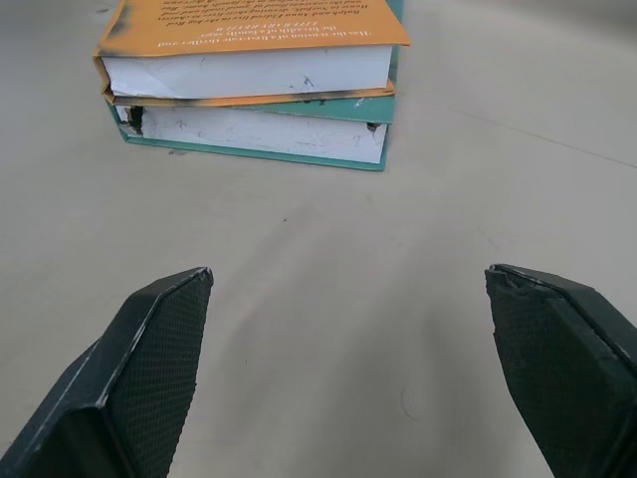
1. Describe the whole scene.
An orange book rests on a teal book near the top of a plain, pale surface, and both look worn, with dark marks on them. Two dark gripper fingers with textured inner faces reach in from the lower left and right. The surface between the fingers is empty apart from a few small specks and marks.
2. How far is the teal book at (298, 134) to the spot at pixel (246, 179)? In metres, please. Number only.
0.038
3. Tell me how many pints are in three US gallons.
There are 24 US pints in three US gallons.
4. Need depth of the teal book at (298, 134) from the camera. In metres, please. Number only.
0.216
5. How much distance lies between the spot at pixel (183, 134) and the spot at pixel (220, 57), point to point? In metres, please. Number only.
0.056
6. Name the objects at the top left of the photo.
They are two hardcover books, one stacked on the other.
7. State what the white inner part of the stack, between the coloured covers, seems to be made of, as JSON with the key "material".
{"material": "paper"}
